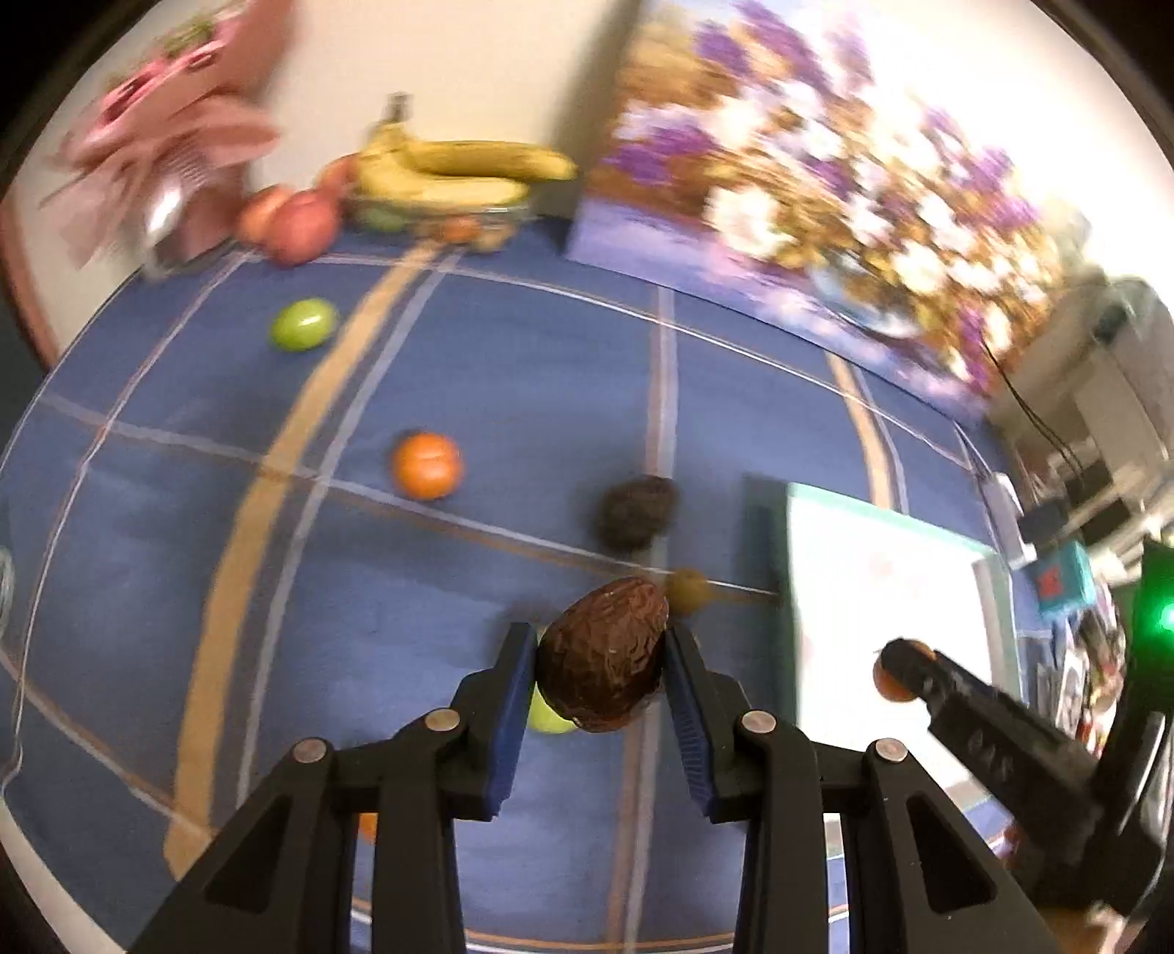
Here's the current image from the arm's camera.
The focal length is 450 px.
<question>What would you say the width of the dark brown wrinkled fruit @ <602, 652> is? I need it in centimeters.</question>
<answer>3.2 centimeters wide.</answer>
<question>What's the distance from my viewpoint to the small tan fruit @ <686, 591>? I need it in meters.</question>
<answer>Looks like 0.229 meters.</answer>
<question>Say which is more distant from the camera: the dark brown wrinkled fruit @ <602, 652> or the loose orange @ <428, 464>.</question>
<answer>That's the loose orange.</answer>
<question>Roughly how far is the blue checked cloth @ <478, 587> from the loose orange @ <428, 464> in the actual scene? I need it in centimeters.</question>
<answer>That's roughly 6.8 centimeters.</answer>
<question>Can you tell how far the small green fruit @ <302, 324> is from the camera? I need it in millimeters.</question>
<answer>I'd say 241 millimeters.</answer>
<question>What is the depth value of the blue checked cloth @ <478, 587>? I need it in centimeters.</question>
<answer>Around 22.1 centimeters.</answer>
